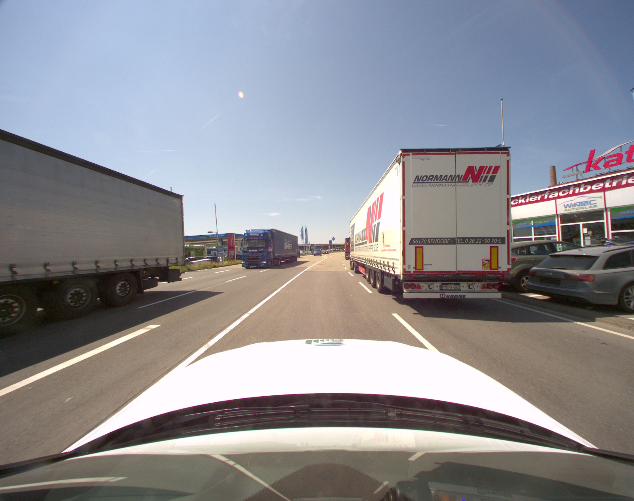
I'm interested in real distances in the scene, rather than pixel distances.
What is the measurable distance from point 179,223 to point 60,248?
451 cm

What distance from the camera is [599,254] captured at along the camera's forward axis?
18.8 ft

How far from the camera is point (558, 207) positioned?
15108mm

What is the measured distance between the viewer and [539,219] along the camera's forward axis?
1618cm

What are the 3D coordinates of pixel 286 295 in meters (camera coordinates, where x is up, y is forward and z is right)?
(-1.63, 8.40, -1.23)

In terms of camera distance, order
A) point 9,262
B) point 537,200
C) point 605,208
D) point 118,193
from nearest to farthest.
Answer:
point 9,262 < point 118,193 < point 605,208 < point 537,200

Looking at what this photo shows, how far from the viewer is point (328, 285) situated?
1089 centimetres

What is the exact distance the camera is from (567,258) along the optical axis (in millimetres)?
6172

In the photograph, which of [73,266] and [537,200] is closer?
[73,266]

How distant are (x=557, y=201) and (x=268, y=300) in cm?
1890

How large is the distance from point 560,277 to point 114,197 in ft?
40.5

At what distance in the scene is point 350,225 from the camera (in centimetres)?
1864

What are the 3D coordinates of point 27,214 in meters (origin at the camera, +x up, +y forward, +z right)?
(0.70, 4.91, -6.10)

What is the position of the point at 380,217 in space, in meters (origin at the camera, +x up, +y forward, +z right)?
(1.03, 7.68, 1.91)

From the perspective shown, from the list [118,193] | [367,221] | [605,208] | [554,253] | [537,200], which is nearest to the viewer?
[554,253]

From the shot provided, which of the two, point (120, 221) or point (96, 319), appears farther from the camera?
point (120, 221)

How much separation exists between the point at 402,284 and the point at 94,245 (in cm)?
820

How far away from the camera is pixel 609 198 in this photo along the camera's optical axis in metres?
13.1

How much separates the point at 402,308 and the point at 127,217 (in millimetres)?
8507

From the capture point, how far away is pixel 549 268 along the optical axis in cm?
627

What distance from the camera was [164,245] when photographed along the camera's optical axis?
29.6 ft

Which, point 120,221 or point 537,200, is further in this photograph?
point 537,200

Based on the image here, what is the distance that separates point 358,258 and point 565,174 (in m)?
19.4
